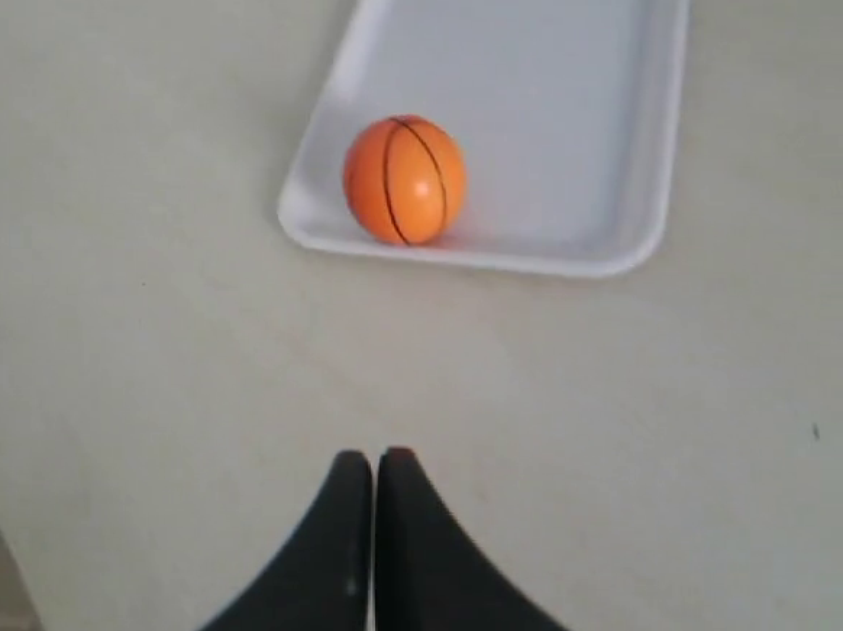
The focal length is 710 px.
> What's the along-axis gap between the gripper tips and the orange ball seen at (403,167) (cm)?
22
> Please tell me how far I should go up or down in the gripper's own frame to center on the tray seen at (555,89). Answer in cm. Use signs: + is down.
-5
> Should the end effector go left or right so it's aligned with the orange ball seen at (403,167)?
right
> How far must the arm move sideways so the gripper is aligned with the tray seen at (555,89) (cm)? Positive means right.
10
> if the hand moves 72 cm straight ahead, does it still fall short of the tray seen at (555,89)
no
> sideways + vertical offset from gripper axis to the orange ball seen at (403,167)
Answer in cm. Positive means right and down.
(1, -2)
